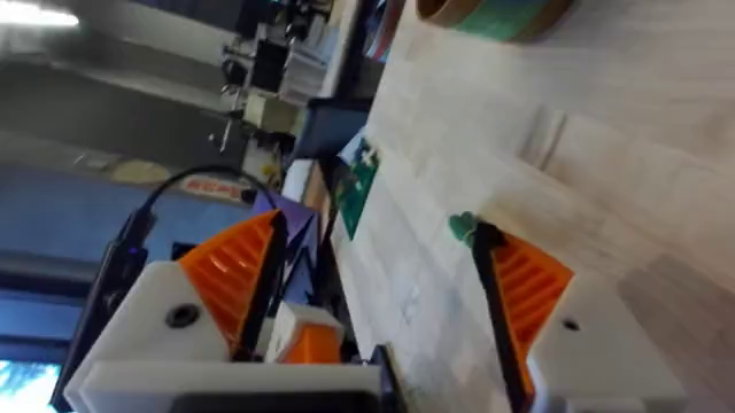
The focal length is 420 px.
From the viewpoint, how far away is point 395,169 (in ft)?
2.128

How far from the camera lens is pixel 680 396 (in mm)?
113

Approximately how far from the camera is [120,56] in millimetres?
6860

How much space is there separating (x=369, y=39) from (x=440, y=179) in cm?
60.7

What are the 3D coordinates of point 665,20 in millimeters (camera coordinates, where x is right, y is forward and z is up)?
(178, 255, 110)

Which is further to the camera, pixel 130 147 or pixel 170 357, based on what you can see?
pixel 130 147

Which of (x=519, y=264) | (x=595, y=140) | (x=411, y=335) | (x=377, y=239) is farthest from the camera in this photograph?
(x=377, y=239)

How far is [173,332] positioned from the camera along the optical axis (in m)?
0.132

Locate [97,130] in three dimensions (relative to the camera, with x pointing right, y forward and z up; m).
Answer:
(-3.884, 5.916, 0.990)

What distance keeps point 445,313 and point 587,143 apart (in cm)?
21.4

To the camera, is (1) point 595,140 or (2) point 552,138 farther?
(2) point 552,138

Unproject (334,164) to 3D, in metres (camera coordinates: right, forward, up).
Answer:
(-0.145, 1.621, 0.138)

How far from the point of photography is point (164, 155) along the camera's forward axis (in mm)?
6085

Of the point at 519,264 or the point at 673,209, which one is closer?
the point at 519,264

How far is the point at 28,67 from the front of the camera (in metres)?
6.251

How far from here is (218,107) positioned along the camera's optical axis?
281.90 inches

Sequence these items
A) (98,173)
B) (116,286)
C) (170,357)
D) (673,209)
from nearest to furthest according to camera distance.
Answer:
1. (170,357)
2. (673,209)
3. (116,286)
4. (98,173)

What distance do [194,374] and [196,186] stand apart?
3.337 meters

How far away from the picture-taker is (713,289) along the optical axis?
0.649ft

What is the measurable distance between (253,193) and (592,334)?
3.448 m

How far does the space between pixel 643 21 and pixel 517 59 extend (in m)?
0.136

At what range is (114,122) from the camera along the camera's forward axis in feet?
20.161

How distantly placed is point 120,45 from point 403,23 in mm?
7722
